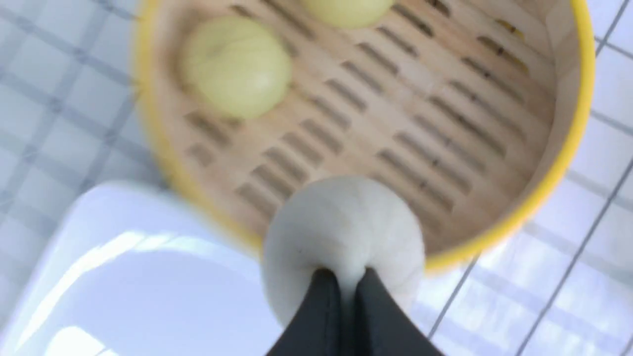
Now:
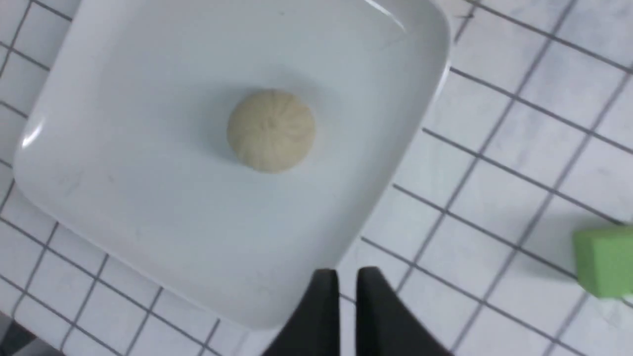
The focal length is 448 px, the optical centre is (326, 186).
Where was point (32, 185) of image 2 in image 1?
out of view
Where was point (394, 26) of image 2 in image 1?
out of view
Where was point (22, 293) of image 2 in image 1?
out of view
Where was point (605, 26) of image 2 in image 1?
out of view
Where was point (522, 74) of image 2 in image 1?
out of view
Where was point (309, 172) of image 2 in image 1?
out of view
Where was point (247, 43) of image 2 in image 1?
out of view
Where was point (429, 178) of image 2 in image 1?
out of view
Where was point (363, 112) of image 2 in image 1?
out of view
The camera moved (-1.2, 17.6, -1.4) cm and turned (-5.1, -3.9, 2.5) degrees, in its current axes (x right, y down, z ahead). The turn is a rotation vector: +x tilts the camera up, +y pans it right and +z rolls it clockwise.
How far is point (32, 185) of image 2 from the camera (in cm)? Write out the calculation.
Same point in image 1: out of view, so can't triangulate
Depth ≈ 30.8 cm
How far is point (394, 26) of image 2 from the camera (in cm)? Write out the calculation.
Same point in image 1: out of view, so can't triangulate
Depth ≈ 26.1 cm
